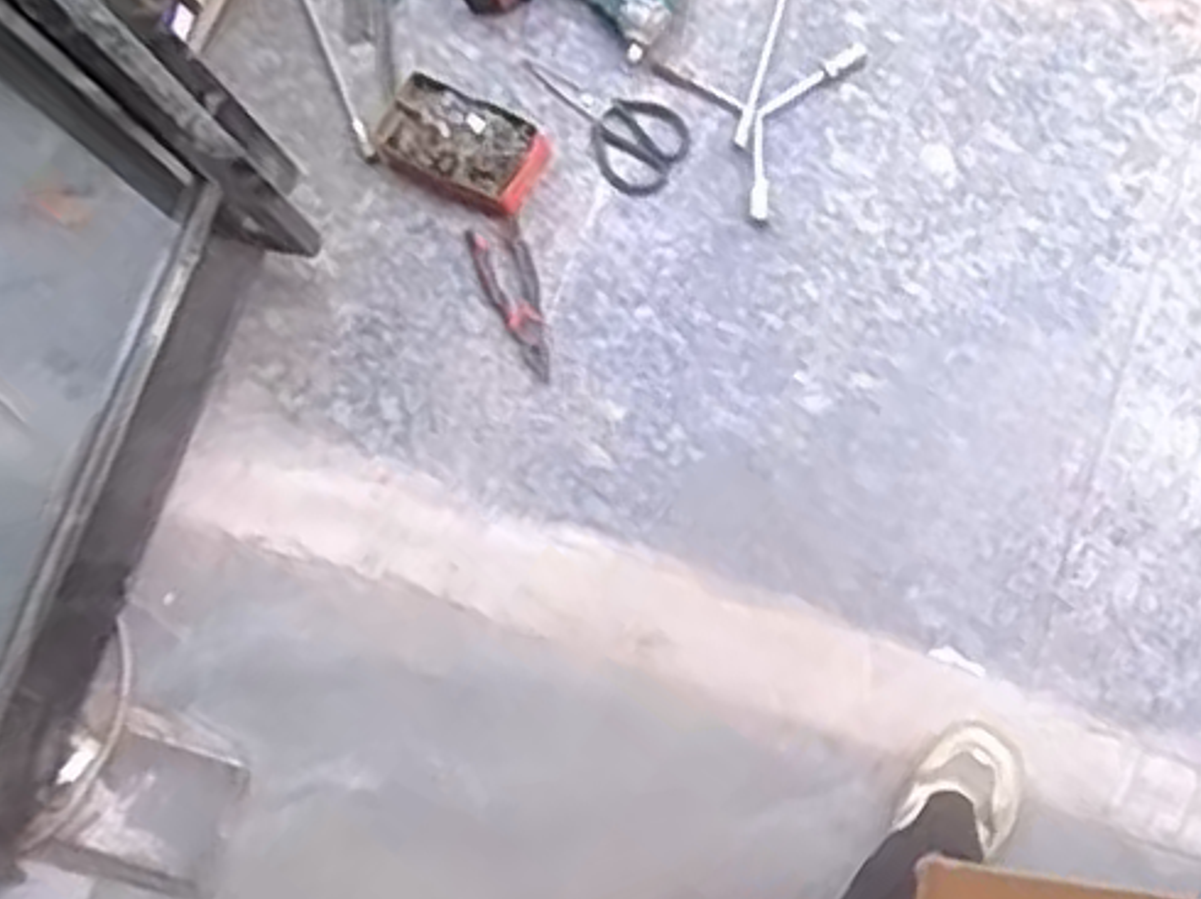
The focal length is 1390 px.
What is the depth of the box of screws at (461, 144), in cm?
157.6
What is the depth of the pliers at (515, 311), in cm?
155.6
